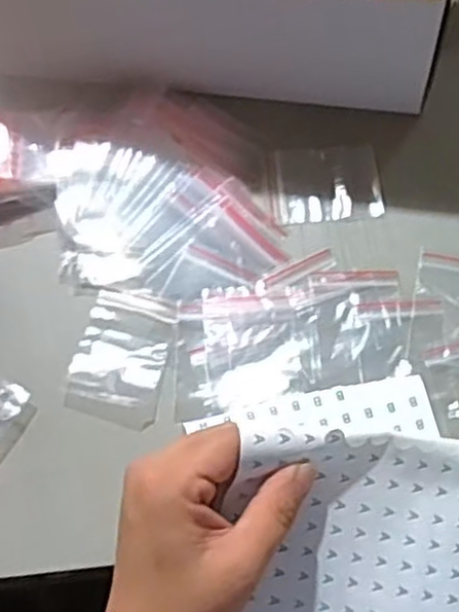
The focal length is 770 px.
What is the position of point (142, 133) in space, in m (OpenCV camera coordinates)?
(-0.053, -0.105, 0.466)

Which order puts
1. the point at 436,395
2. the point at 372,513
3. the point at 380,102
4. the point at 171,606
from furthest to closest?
the point at 380,102 > the point at 436,395 > the point at 372,513 > the point at 171,606

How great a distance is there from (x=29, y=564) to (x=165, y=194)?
0.215m

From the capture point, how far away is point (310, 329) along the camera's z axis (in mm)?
422

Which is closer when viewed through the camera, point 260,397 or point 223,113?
point 260,397

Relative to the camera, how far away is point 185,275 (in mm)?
441

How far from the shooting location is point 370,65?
0.469m

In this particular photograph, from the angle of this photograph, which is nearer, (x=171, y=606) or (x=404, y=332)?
(x=171, y=606)

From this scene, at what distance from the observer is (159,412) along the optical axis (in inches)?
16.27

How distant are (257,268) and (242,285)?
0.013 meters

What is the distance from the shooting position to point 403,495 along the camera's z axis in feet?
1.197

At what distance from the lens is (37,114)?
48.6 centimetres

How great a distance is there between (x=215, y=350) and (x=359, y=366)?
7.9cm

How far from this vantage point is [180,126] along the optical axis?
0.471m

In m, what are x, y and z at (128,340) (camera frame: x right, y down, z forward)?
(-0.055, 0.019, 0.428)

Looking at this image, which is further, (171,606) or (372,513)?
(372,513)

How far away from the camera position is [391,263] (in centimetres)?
43.5

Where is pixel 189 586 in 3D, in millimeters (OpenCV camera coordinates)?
(-16, 115, 318)

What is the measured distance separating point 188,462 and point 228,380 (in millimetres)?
85

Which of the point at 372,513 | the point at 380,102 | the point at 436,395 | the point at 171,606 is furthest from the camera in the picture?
the point at 380,102

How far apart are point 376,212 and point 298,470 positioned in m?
0.163

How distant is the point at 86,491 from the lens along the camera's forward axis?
41.3cm

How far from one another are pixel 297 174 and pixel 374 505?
7.98 inches
